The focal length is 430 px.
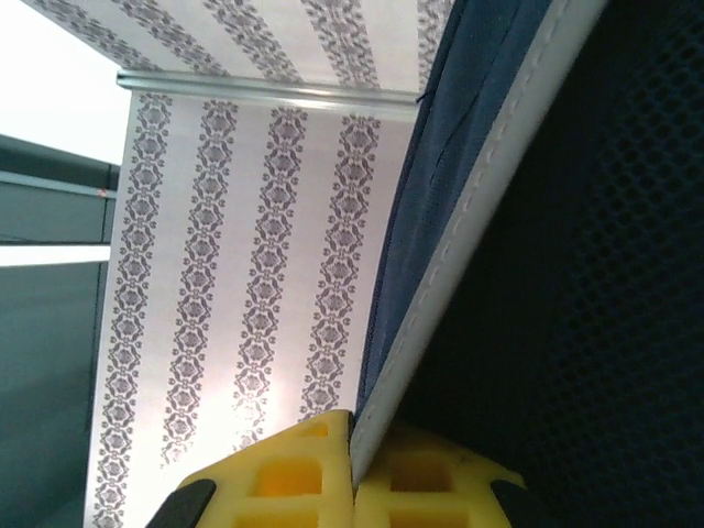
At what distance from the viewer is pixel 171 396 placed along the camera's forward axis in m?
0.849

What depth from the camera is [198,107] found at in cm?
81.2

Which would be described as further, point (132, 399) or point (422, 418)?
point (132, 399)

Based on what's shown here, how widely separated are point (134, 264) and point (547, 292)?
35.38 inches

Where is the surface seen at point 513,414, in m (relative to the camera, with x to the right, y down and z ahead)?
(0.031, 0.028, 0.082)

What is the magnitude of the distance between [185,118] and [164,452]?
0.658 m

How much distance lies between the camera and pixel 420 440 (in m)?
0.075

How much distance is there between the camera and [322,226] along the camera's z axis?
2.589ft

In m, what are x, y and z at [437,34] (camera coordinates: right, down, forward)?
(0.103, -0.283, 0.519)

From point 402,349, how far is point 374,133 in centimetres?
74.5

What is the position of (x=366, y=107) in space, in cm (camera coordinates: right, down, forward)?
(2.5, -27.9, 74.7)

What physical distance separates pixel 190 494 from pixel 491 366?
0.183 feet

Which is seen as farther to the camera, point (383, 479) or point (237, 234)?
point (237, 234)

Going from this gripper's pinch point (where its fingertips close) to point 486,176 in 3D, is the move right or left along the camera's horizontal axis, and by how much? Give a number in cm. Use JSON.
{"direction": "right", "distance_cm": 1.7}

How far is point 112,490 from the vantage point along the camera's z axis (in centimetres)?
88.0

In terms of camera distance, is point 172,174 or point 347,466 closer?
point 347,466

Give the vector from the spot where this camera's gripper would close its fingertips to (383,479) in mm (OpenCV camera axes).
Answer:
(4, -4, -28)

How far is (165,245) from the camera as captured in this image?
83.6 cm

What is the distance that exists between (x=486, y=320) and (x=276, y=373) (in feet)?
2.544

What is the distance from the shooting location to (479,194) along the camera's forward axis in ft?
0.191

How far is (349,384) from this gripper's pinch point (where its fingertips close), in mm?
724

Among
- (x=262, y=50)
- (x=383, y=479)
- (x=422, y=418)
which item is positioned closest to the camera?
(x=383, y=479)

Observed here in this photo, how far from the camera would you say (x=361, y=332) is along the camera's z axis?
0.788 m

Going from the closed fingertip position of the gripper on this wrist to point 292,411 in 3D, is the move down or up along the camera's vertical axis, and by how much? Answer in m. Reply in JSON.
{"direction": "down", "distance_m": 0.235}

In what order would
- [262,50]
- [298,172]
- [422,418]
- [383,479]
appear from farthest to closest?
[298,172] > [262,50] > [422,418] > [383,479]

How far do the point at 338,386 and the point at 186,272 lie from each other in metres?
0.363

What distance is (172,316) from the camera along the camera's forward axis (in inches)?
33.10
